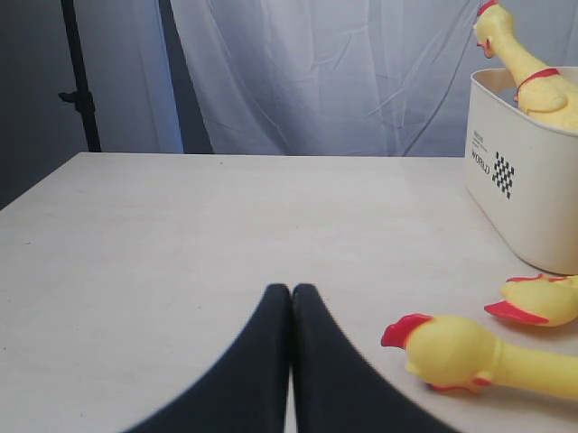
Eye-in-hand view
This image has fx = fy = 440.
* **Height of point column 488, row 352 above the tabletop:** 44 mm.
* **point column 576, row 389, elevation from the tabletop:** 37 mm.
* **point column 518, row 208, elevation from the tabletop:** 57 mm.
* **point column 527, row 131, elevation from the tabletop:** 133 mm.
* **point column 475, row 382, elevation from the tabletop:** 22 mm.
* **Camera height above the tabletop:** 279 mm.
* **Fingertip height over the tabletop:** 194 mm.
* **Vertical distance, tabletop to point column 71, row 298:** 0 mm.
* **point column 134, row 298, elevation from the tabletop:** 0 mm.
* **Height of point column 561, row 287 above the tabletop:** 40 mm.
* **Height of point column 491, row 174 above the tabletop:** 64 mm.
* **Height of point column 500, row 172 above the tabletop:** 75 mm.
